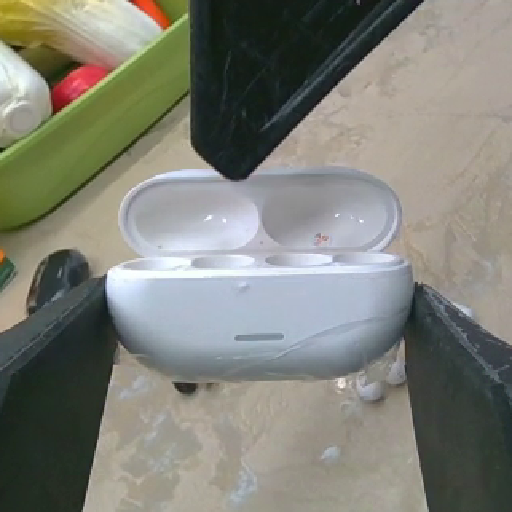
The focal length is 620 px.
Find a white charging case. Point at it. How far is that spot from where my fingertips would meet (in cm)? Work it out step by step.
Where the fingertips would meet: pixel (259, 302), depth ≈ 14.8 cm
White charging case: pixel (263, 281), depth ≈ 12.7 cm
Ahead = object depth − fingertip depth = 12.7 − 14.8 = -2.1 cm
Right of the fingertips ≈ 0.2 cm
Down from the fingertips ≈ -0.8 cm
Distance = √(ahead² + right² + down²) = √((-2.1)² + 0.2² + (-0.8)²) = 2.3 cm
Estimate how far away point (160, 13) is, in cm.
68.4
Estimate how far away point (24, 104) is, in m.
0.486
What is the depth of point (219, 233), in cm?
15.2
